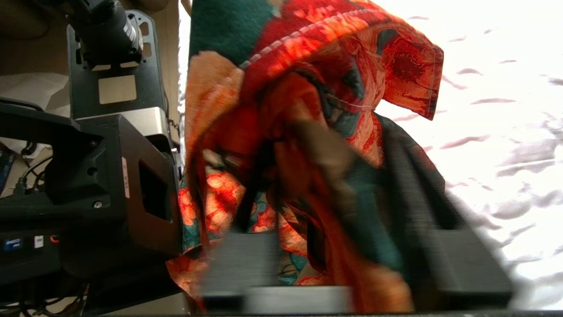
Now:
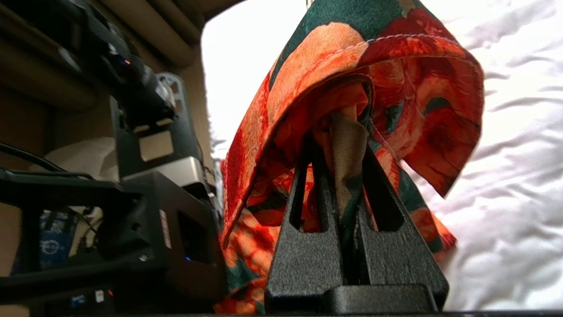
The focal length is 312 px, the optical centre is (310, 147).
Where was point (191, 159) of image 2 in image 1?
[156, 109]
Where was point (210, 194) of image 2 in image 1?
[173, 149]
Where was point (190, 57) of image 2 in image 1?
[162, 0]
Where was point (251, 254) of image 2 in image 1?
[211, 214]
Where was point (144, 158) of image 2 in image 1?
[102, 101]
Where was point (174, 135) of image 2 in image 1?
[139, 81]
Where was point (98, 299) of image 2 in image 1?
[37, 245]
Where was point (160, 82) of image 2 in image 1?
[128, 19]
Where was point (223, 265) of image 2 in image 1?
[180, 222]
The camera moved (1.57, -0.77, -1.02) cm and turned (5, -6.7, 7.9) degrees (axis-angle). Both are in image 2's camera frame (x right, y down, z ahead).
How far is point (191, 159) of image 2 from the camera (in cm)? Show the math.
In image 1: (156, 109)
Lens distortion: small
Without the rotation = (156, 109) rotated by (-5, 6.7, -7.9) degrees = (198, 155)
Parallax in x = 198 - 191 = 7 px, too small to triangulate
Depth by eye ≈ 59.3 cm
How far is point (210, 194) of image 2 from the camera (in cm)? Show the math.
In image 1: (173, 149)
Lens distortion: small
Without the rotation = (173, 149) rotated by (-5, 6.7, -7.9) degrees = (217, 191)
Parallax in x = 217 - 210 = 7 px, too small to triangulate
Depth by eye ≈ 60.4 cm
